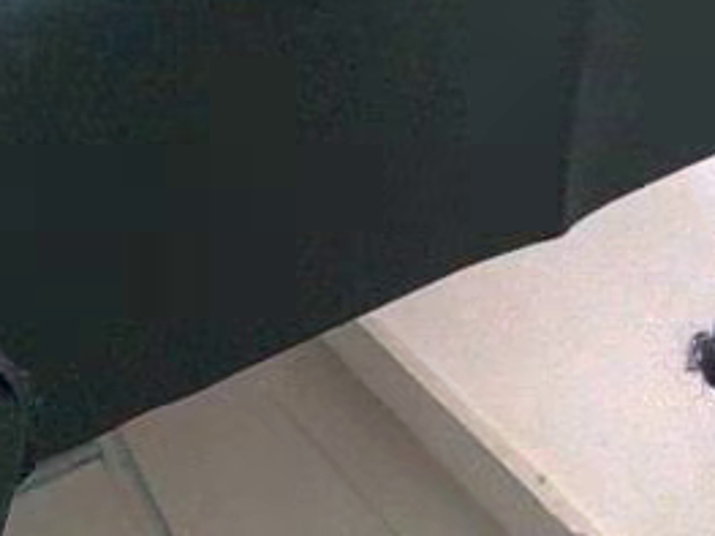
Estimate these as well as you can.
The vector from the surface at <572, 466> to the surface at <577, 80> has a length of 62.7 centimeters.
The direct distance between the surface at <583, 482> and the surface at <517, 221> works out to 60.3 centimeters.
The camera is separated from the surface at <517, 221> by 29.2 centimeters.
Of the two, the surface at <259, 99> and the surface at <583, 482>, the one nearest the camera is the surface at <259, 99>.
